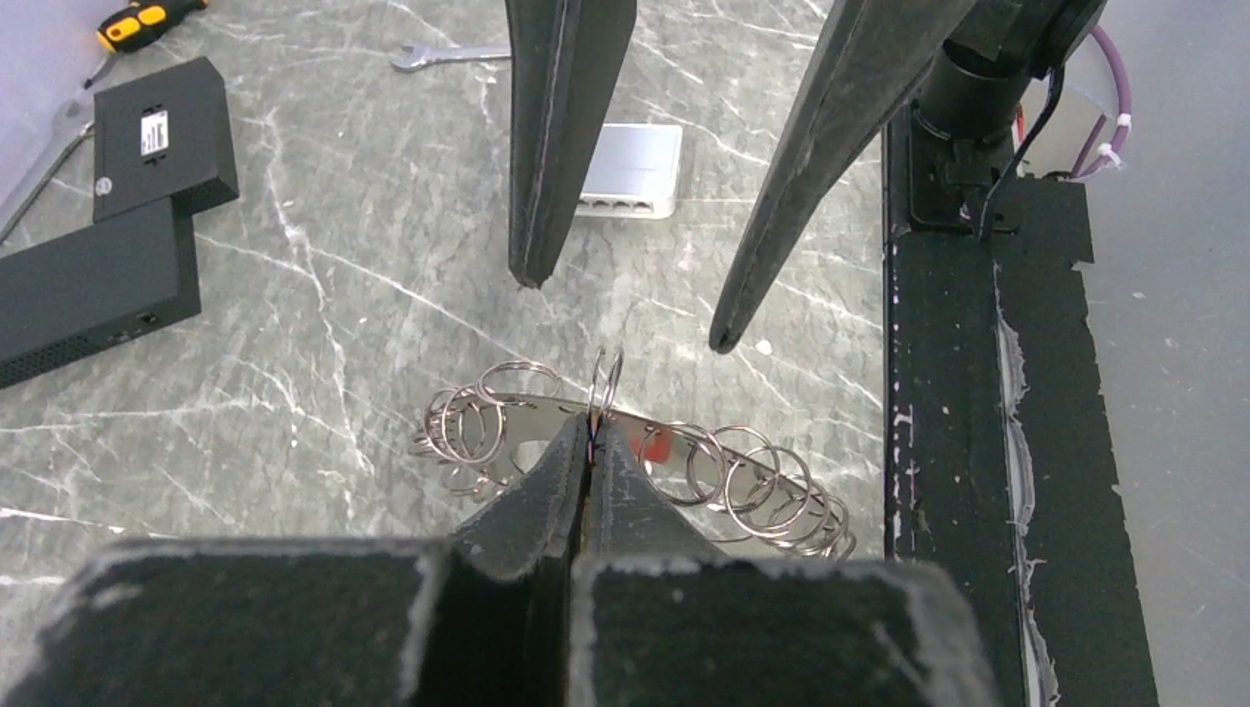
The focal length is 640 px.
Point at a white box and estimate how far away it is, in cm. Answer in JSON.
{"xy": [628, 150], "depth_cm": 45.4}
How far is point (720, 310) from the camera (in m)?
0.116
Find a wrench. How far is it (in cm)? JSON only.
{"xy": [442, 56], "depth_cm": 55.9}
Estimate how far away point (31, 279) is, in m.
0.458
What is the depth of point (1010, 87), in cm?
40.0
